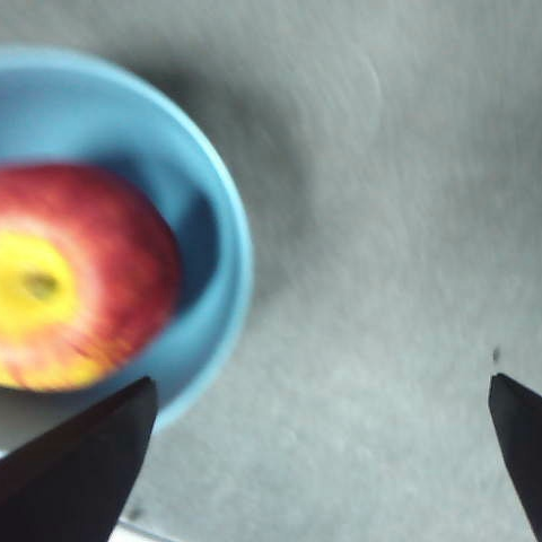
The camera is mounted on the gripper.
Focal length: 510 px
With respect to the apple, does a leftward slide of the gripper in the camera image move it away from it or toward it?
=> Toward it.
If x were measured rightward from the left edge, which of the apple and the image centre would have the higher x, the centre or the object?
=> The centre.
